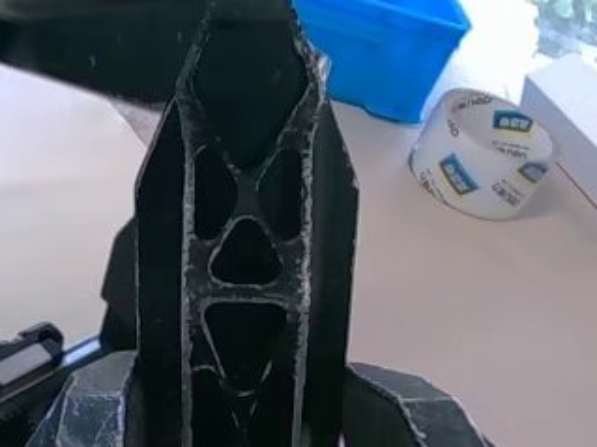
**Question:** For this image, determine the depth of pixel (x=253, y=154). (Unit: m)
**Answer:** 0.088

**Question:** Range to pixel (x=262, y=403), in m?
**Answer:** 0.088

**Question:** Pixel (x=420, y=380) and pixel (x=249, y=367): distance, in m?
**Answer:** 0.020

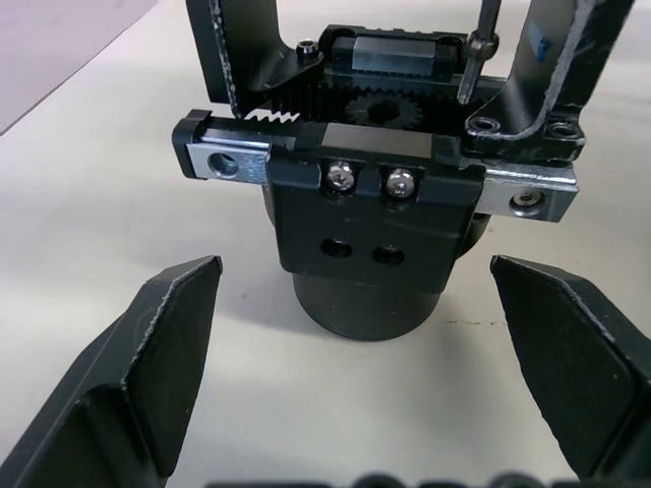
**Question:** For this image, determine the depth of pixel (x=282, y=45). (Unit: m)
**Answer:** 0.091

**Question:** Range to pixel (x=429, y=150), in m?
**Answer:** 0.070

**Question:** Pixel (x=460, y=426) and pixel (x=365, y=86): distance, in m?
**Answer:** 0.086

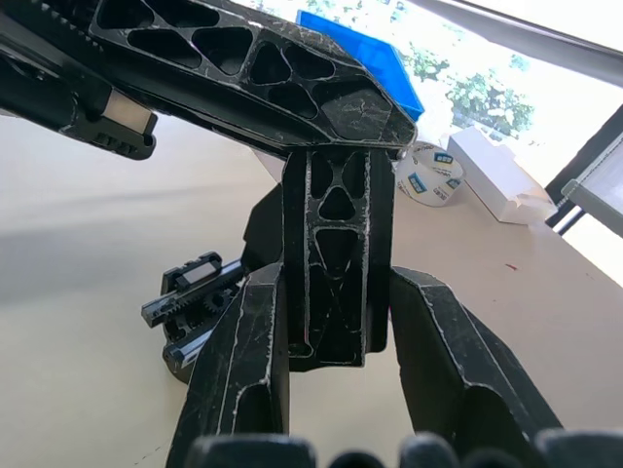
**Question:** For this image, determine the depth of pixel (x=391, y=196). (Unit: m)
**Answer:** 0.092

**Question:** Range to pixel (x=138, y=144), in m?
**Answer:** 0.119

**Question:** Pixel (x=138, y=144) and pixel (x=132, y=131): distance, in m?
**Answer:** 0.007

